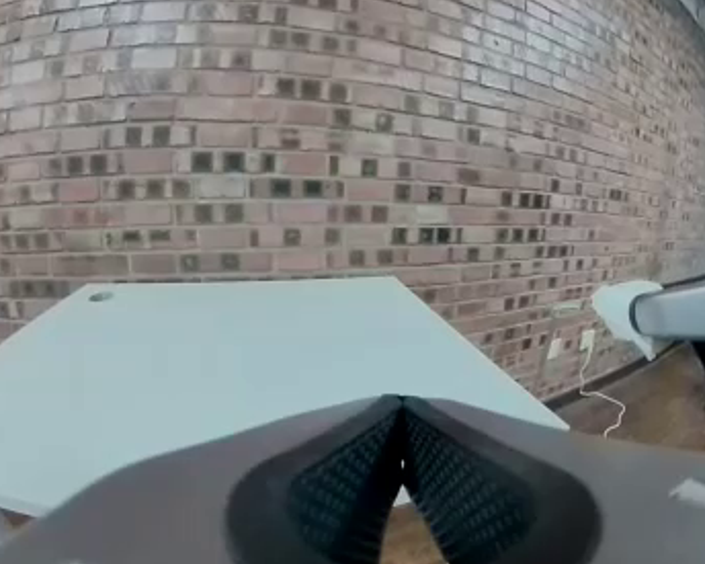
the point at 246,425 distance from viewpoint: 32.0 centimetres
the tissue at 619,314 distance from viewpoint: 13.4 centimetres
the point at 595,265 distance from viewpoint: 107.0 centimetres
